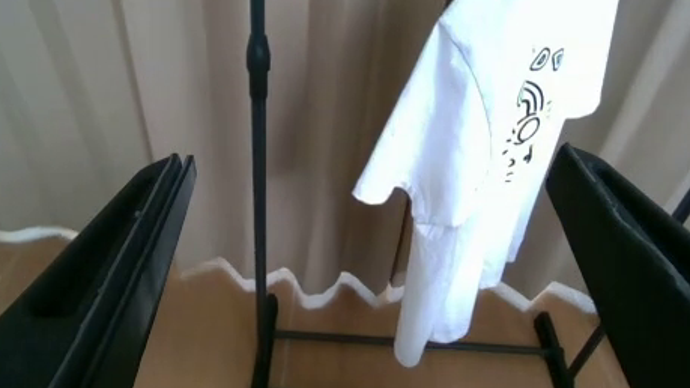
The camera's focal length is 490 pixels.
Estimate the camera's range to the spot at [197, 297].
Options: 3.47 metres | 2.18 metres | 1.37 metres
1.37 metres
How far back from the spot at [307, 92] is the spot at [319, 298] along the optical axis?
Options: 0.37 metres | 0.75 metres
0.37 metres
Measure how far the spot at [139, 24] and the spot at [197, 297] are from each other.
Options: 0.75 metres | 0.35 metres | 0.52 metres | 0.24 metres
0.75 metres
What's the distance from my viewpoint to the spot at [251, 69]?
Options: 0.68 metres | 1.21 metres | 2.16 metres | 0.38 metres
0.68 metres
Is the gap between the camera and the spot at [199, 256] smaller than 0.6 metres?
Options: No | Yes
No
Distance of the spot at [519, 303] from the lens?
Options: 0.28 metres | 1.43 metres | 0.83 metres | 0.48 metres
1.43 metres
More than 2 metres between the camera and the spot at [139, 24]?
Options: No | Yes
No
